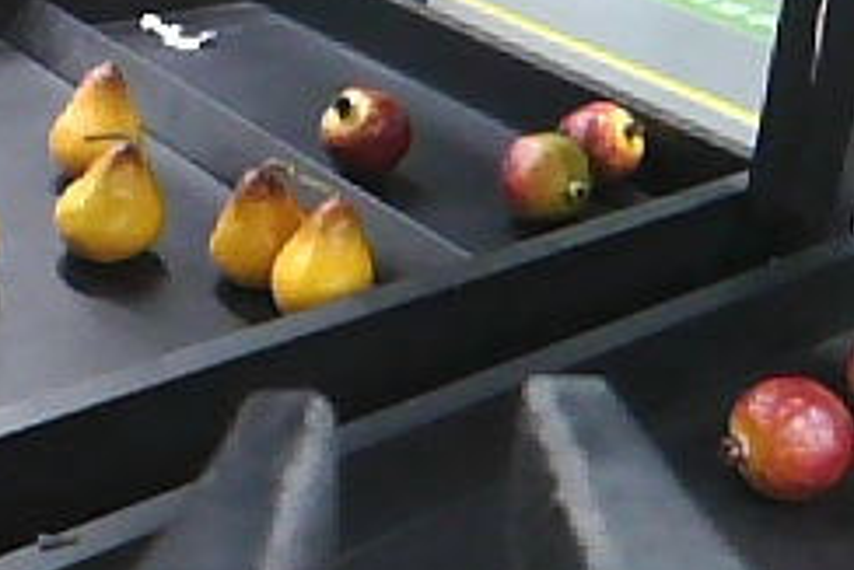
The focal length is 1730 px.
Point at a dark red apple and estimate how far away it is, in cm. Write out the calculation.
Pixel: (789, 442)
Edge pixels: (744, 392), (836, 484)
Apparent span = √((836 − 744)² + (484 − 392)²) = 130 px
Real span ≈ 7.6 cm
Distance = focal length × real span ÷ apparent span = 1730 × 7.6 ÷ 130 = 101.1 cm
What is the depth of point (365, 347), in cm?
110.8
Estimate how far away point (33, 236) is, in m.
1.299
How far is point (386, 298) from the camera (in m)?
1.119
